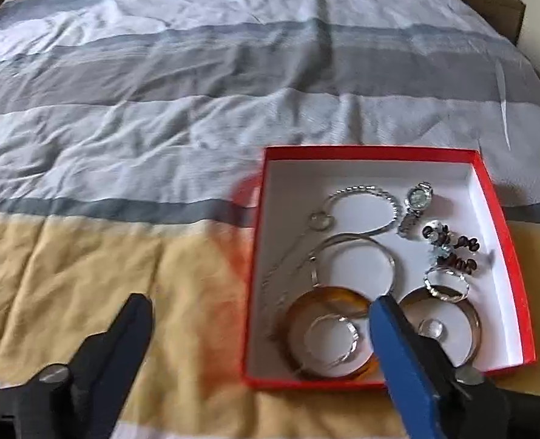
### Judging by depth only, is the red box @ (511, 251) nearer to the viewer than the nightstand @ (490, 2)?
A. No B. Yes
B. Yes

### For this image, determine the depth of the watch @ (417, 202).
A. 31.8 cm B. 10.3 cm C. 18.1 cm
A. 31.8 cm

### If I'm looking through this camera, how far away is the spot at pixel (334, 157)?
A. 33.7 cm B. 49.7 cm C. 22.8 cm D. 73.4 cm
A. 33.7 cm

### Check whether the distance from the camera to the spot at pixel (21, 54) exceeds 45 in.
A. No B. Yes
A. No

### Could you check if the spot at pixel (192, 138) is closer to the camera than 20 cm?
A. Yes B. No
B. No

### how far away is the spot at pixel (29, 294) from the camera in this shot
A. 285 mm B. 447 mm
A. 285 mm

